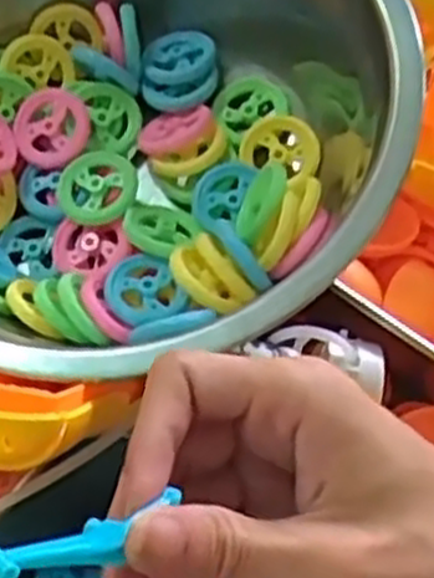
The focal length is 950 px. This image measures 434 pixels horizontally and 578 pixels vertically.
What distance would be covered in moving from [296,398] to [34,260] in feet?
0.475

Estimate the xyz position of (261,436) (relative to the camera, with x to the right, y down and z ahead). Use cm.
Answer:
(1.2, 4.0, 25.5)

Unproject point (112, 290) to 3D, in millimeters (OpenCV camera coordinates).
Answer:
(-36, 1, 329)

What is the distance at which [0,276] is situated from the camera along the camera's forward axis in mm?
335

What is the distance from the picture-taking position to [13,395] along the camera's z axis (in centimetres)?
25.8

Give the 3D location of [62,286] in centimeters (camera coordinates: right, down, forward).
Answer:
(-5.3, -0.1, 32.7)

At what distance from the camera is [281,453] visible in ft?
0.843

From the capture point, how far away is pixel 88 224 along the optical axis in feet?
1.144

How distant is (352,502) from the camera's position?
0.242 meters

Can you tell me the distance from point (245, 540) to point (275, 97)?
19.3cm

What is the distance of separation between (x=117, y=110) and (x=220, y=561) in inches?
7.77

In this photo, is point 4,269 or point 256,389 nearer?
point 256,389

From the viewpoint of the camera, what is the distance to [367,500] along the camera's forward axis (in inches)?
9.51

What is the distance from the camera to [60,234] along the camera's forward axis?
35.3cm

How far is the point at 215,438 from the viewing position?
0.261 meters

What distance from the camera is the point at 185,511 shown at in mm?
234

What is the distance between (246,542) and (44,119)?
0.633 feet

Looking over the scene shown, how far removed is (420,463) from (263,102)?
0.176 meters

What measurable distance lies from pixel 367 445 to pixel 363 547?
2.6 centimetres
